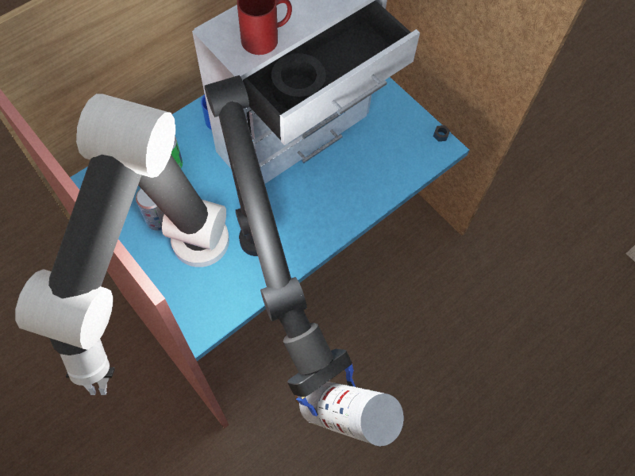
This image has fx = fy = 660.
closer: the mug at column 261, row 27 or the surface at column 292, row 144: mug at column 261, row 27
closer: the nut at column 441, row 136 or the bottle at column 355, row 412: bottle
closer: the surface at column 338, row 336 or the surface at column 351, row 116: surface at column 351, row 116
